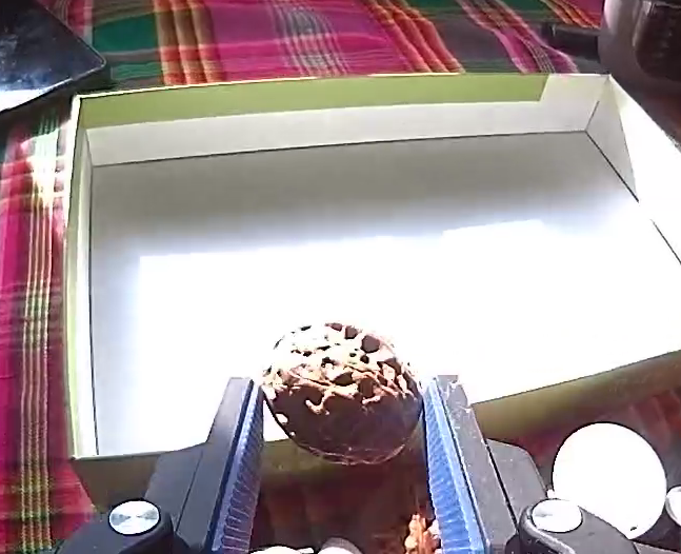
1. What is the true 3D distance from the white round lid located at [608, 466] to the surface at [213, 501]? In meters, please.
0.119m
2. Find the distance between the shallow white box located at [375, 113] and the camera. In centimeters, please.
26.6cm
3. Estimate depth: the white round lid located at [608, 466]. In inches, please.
6.3in
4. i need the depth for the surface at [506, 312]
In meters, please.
0.229m
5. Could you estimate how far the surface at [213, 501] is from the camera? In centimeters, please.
8.4cm
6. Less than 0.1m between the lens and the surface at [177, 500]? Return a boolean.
True
